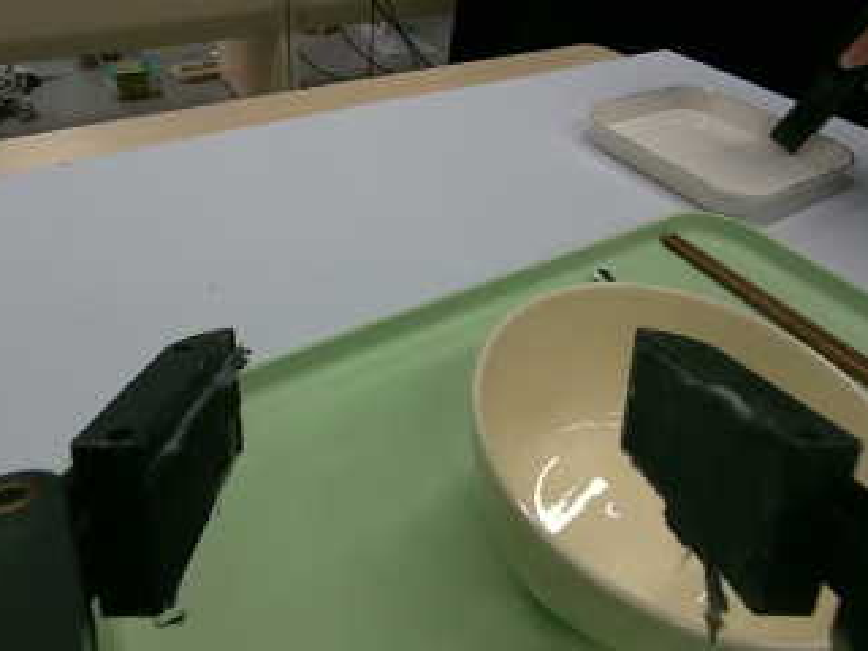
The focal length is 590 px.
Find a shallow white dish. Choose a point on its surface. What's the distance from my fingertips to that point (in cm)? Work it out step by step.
Where the fingertips would meet: pixel (437, 365), depth ≈ 11.4 cm
Shallow white dish: pixel (682, 131), depth ≈ 47.5 cm
Ahead = object depth - fingertip depth = 47.5 - 11.4 = 36.1 cm
Right of the fingertips ≈ 23.0 cm
Down from the fingertips ≈ -16.6 cm
Straight-line distance = √(ahead² + right² + down²) = √(36.1² + 23.0² + (-16.6)²) = 45.9 cm
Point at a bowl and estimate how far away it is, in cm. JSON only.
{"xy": [584, 508], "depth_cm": 21.2}
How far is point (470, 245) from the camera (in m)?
0.339
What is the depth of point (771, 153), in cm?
45.8
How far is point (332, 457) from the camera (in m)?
0.227
